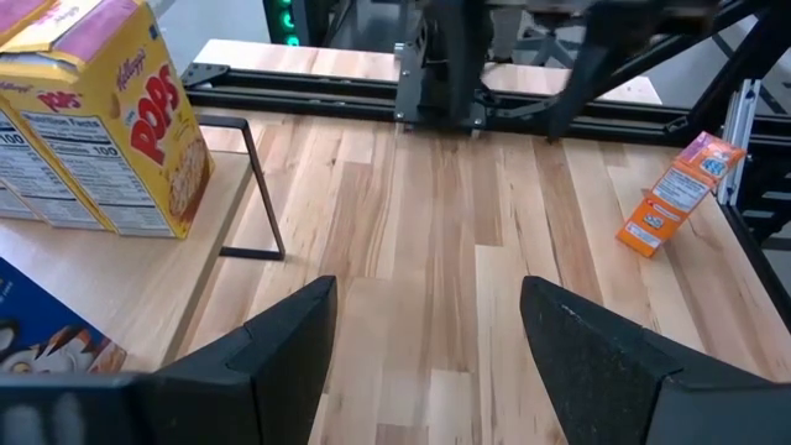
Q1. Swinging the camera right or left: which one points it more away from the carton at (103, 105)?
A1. Right

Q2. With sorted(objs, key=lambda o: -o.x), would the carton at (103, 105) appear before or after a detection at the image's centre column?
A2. After

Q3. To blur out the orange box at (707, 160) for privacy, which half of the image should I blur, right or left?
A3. Right

